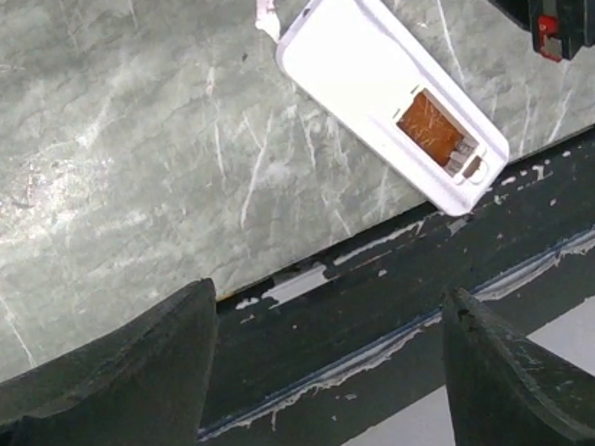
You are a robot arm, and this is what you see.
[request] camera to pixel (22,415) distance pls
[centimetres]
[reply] Looks like 7.3 cm.
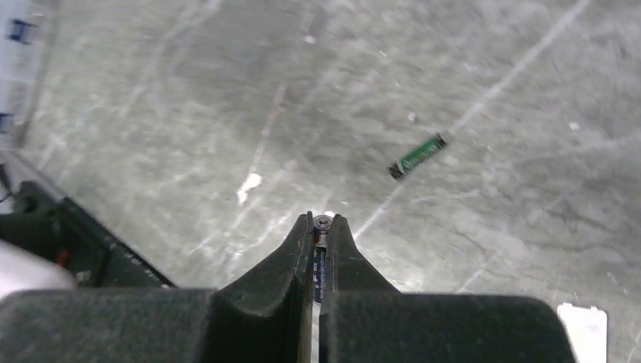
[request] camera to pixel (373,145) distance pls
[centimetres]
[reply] Looks like 28.3 cm.
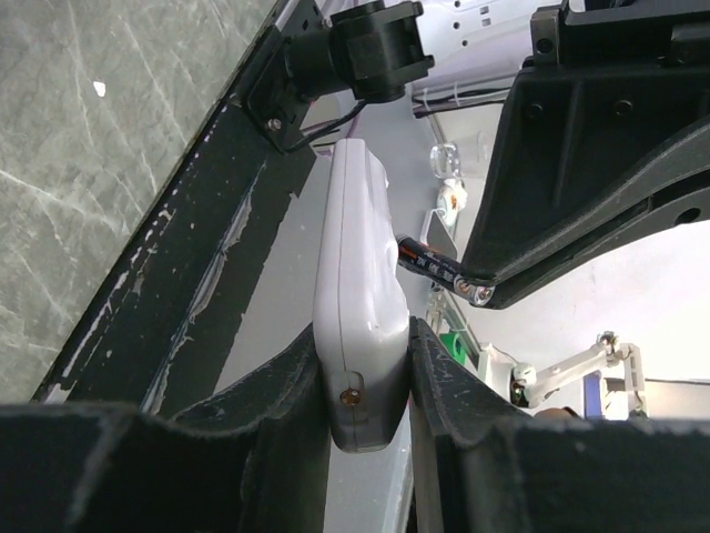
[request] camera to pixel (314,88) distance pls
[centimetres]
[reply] Looks like 50.8 cm.
